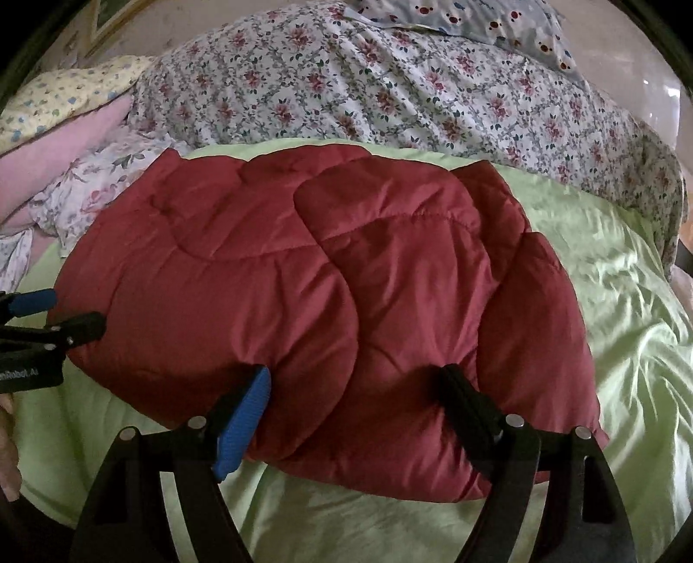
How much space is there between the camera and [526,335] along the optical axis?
114 millimetres

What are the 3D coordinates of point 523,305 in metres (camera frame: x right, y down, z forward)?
(0.095, 0.005, 0.126)

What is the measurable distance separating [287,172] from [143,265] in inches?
5.81

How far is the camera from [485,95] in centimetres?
37.5

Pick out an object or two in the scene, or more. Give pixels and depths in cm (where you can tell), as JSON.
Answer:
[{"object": "blue patterned pillow", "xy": [497, 26]}, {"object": "floral quilt", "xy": [389, 86], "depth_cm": 38.8}, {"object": "green sheet", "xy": [629, 324]}]

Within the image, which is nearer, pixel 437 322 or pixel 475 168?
pixel 437 322

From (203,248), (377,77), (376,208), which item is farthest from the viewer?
(377,77)

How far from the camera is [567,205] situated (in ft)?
1.21

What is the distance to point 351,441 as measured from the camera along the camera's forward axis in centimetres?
9.5

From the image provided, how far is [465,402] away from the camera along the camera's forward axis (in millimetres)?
81

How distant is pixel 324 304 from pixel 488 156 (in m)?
0.53

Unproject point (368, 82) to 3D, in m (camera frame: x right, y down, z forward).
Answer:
(0.033, -0.410, 0.390)

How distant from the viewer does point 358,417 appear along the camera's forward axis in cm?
9.8

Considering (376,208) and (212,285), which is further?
(376,208)

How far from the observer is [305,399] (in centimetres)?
10.3

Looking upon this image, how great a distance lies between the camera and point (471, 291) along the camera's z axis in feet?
0.44

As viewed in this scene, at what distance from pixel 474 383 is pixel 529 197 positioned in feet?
1.42

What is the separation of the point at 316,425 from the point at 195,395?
0.194ft
